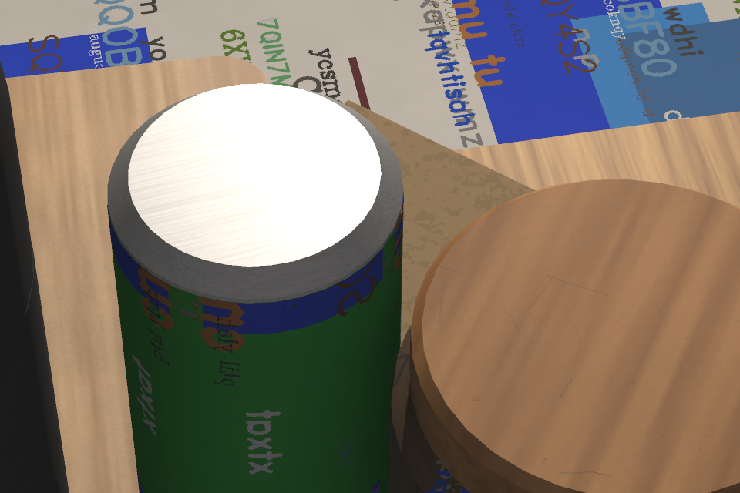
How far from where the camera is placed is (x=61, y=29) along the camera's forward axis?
1.837 meters

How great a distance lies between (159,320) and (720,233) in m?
0.106

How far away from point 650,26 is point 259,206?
4.744ft

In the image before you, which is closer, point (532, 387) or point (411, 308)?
point (532, 387)

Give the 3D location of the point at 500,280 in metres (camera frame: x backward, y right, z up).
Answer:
(-0.442, 0.024, -0.006)

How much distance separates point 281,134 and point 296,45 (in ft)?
4.585

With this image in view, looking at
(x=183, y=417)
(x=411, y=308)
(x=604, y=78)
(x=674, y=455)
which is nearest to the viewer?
(x=674, y=455)

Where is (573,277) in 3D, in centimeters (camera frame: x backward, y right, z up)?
(-44.3, 3.7, -0.6)

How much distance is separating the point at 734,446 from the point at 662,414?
0.045 ft

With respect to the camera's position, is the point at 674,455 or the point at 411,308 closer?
the point at 674,455

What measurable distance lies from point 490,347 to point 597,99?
1.371 metres

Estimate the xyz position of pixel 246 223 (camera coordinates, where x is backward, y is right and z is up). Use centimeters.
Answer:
(-42.2, -2.2, 0.4)

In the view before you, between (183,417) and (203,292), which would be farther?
(183,417)

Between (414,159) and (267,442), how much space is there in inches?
5.69

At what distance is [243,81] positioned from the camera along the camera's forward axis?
637 millimetres

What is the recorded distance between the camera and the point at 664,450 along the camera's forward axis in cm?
41.7

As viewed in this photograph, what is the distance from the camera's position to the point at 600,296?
440mm

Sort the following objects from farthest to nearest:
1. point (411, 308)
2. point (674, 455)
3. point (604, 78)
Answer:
point (604, 78) → point (411, 308) → point (674, 455)

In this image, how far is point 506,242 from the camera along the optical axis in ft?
1.472

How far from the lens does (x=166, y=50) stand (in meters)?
1.822

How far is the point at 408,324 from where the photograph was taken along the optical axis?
0.541 meters

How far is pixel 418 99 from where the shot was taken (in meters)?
1.788

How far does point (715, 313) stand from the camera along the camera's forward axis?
437mm
